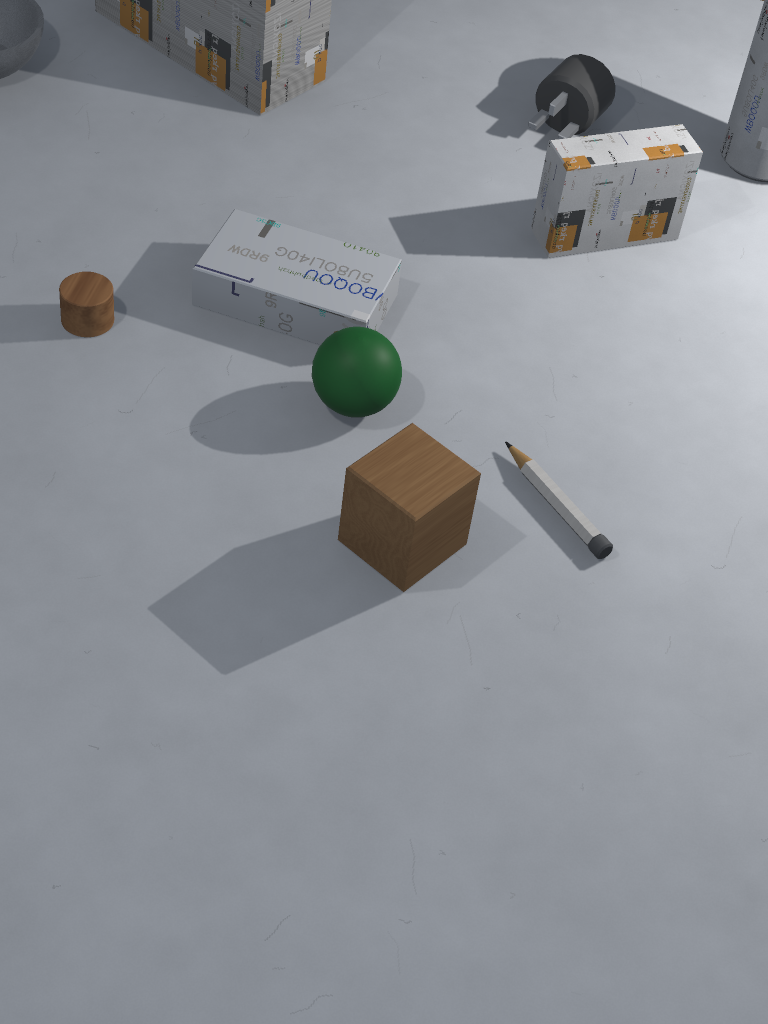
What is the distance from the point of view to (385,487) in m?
0.80

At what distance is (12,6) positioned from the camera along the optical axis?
1.10 meters

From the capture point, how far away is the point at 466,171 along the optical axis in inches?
41.88

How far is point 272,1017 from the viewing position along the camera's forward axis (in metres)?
0.67

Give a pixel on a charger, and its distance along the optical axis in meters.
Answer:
(574,96), 1.076 meters

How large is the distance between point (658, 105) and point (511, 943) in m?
0.64

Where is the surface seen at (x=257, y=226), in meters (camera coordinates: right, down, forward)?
(-0.073, -0.165, 0.962)

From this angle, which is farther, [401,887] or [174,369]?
[174,369]

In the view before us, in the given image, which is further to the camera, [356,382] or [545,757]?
[356,382]

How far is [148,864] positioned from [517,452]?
306 millimetres

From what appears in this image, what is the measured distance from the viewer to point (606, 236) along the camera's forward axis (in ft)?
3.33

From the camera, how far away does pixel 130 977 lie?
676 mm

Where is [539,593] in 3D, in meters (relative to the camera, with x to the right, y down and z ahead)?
(0.078, 0.041, 0.834)

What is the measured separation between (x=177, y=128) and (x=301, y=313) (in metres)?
0.21

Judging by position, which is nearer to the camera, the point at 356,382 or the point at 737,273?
the point at 356,382

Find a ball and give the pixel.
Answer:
(356, 372)

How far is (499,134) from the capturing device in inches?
43.09

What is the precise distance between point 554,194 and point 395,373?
0.599 feet

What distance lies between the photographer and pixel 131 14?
111.9cm
